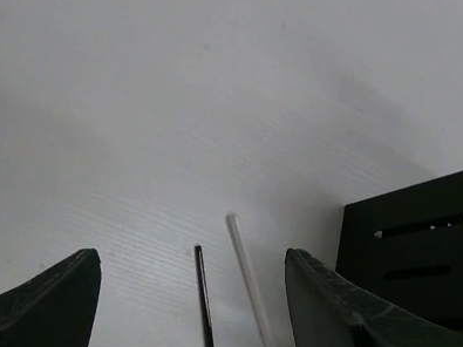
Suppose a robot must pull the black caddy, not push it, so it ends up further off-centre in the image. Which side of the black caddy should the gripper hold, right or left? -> right
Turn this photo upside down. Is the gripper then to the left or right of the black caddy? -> right
